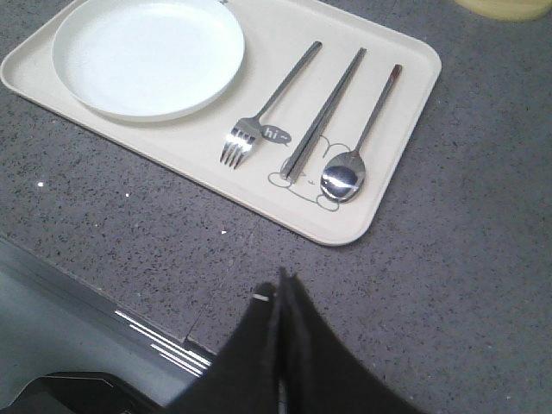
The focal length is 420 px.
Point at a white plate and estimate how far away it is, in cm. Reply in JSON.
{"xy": [136, 59], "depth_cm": 42.7}
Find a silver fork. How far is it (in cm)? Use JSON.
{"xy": [246, 133], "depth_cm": 37.9}
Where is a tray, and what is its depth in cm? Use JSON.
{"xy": [280, 28], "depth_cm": 46.8}
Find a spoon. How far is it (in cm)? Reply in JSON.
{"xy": [343, 174], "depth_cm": 37.0}
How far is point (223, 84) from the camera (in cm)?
41.0
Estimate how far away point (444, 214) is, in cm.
36.9
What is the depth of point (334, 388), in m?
0.067
